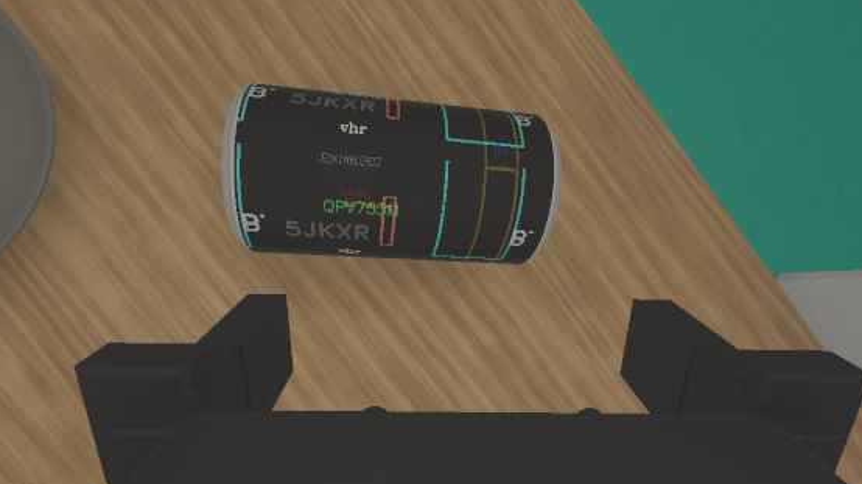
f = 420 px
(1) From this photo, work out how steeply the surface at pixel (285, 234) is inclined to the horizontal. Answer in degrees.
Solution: 58 degrees
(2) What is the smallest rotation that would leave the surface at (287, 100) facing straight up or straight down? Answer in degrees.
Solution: 36 degrees
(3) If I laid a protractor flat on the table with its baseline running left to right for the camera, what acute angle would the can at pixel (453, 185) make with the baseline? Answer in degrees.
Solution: 2 degrees
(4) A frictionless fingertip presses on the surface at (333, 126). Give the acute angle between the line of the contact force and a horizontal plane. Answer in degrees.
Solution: 74 degrees
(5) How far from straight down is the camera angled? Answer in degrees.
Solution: 12 degrees
